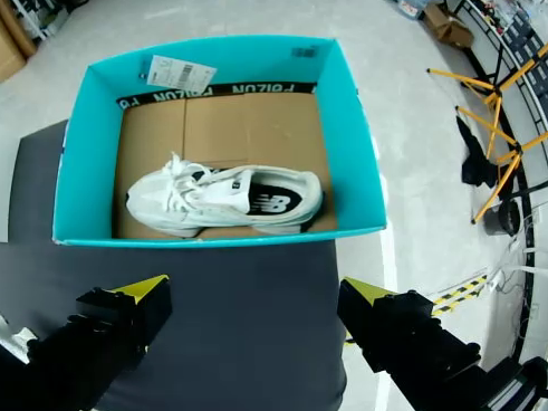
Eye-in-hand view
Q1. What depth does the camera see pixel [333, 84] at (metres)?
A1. 0.330 m

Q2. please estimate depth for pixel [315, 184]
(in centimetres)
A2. 28.6 cm

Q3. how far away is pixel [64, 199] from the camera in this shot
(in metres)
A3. 0.220 m

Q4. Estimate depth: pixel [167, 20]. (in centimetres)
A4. 138.7 cm

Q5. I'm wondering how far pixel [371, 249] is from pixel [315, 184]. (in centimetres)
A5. 105.7 cm

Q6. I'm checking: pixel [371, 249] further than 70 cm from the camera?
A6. yep

